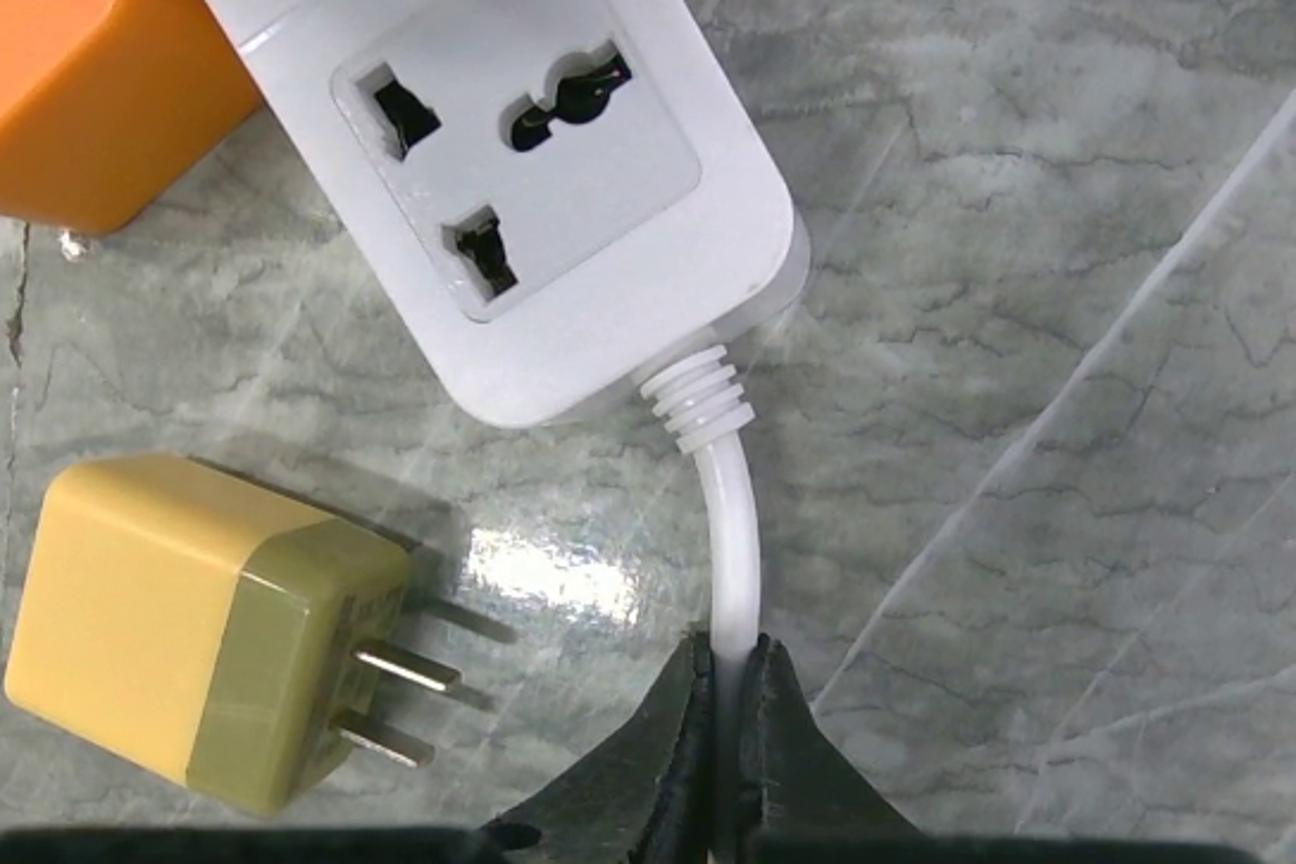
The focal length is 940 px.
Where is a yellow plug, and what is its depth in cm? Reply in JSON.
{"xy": [206, 620], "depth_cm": 12.8}
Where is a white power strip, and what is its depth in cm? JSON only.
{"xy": [539, 155], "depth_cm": 10.9}
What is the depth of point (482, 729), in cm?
15.8
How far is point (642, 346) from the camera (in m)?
0.113
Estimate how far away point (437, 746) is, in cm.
15.9
